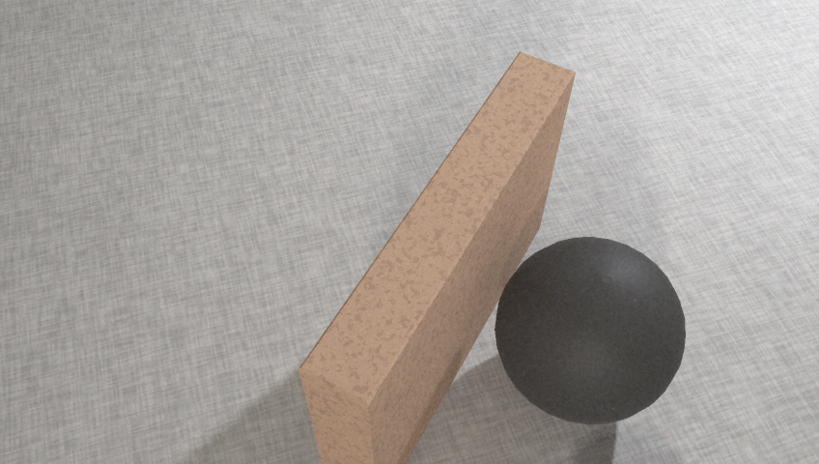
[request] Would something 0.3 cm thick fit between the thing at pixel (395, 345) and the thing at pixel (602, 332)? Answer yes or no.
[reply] Yes.
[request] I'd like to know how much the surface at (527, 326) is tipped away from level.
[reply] 51 deg.
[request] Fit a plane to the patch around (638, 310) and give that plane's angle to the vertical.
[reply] 67 deg.
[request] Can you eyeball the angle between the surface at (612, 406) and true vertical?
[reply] 13 deg.
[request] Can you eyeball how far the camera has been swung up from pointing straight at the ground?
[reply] 36 deg.
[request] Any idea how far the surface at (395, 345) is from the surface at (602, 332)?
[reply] 8.3 cm.
